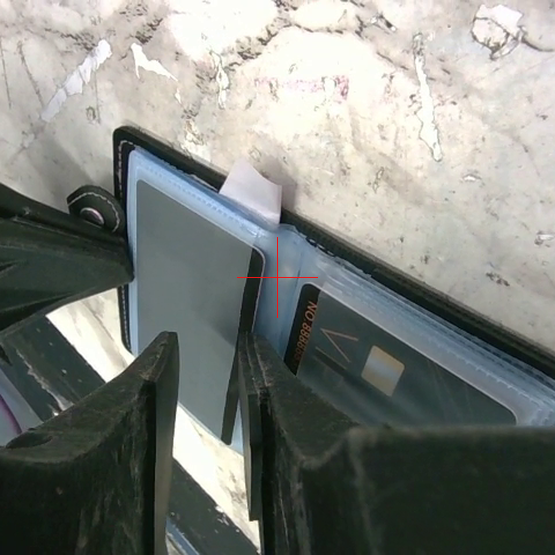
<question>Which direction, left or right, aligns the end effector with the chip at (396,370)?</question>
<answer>right</answer>
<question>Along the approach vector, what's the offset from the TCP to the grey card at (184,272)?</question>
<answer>0.9 inches</answer>
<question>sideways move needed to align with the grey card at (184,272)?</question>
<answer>0.3 inches to the left</answer>
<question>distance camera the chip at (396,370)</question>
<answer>4.5 inches</answer>
